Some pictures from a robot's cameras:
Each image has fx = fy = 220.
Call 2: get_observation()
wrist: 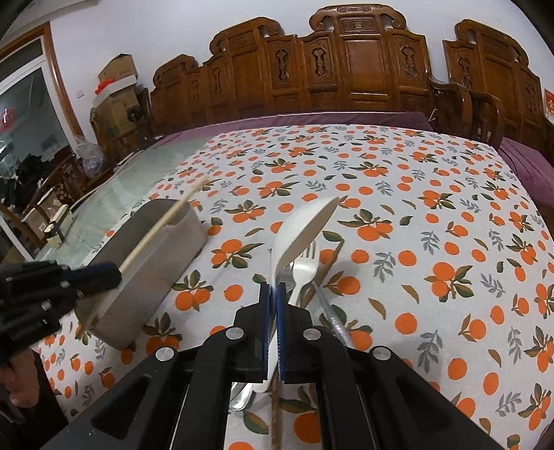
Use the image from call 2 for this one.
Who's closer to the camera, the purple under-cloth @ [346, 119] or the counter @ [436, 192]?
The counter is closest.
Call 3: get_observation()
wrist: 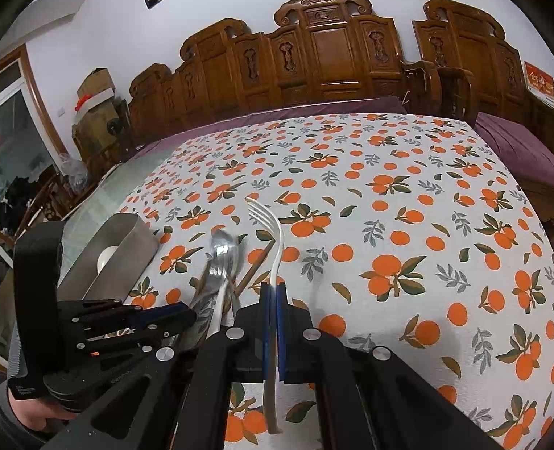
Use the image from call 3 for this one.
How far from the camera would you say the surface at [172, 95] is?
Depth: 51.8 in.
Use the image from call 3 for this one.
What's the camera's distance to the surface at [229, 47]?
It's about 39.4 in away.
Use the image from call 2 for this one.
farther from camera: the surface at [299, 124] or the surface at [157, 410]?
The surface at [299, 124] is further.
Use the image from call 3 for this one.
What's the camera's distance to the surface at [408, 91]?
Close to 28.3 in.
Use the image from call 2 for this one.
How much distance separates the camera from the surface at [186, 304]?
About 8.6 in from the camera.
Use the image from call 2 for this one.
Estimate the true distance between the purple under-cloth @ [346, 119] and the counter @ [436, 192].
Close to 30.6 in.
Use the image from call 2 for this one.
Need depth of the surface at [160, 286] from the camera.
I'd say 8.9 in.
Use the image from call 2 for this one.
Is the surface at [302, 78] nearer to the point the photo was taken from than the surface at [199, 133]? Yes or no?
Yes.
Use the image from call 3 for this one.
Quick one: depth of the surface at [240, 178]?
Estimated at 14.5 in.
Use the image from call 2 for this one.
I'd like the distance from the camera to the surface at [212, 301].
The depth is 8.6 in.
